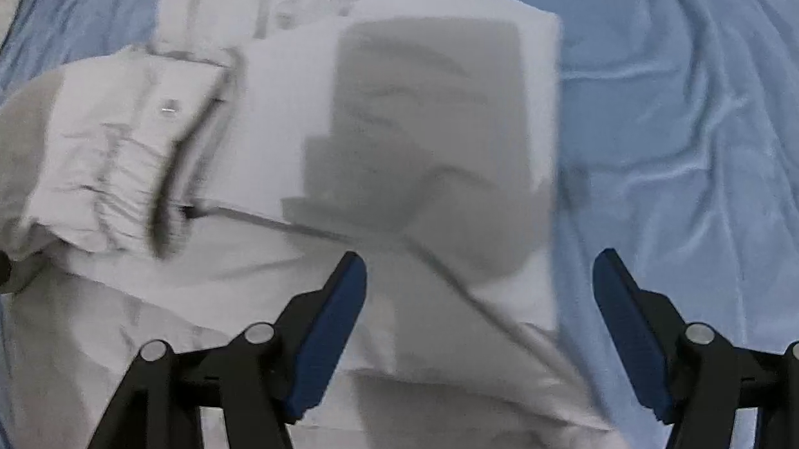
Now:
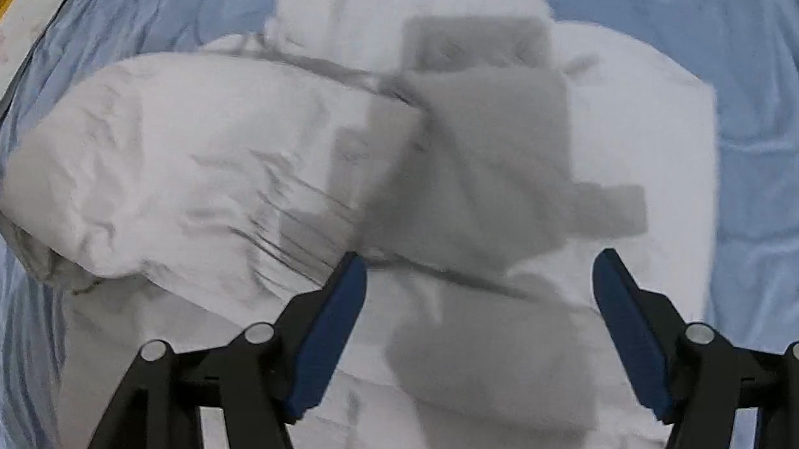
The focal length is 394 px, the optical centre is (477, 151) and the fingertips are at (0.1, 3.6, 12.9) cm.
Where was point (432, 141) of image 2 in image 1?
[228, 93]
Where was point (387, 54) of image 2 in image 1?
[232, 35]
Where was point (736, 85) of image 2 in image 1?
[596, 15]
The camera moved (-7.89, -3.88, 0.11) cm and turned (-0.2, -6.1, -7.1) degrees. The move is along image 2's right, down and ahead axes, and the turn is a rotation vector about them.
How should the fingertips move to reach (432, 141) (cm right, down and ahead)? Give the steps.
Match in image 1: (228, 93)
Lens distortion: too large to triangulate
Depth by eye ≈ 17.6 cm
Right of the camera = (x - centre x) × depth / focal length = (432 - 477) × 17.6 / 394 = -2.0 cm
Down from the camera = (y - centre y) × depth / focal length = (141 - 151) × 17.6 / 394 = -0.4 cm
Offset = (right, down, depth) - fingertips = (-2.0, -0.4, 17.6) - (0.1, 3.6, 12.9) = (-2.1, -4.0, 4.7) cm
Between the fingers? no
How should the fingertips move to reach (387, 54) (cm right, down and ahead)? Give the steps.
Match in image 1: (232, 35)
Lens distortion: too large to triangulate
Depth by eye ≈ 25.1 cm
Right of the camera ≈ -6.0 cm
Down from the camera ≈ -6.4 cm
Offset = (right, down, depth) - fingertips = (-6.0, -6.4, 25.1) - (0.1, 3.6, 12.9) = (-6.1, -10.0, 12.2) cm
Between the fingers? no
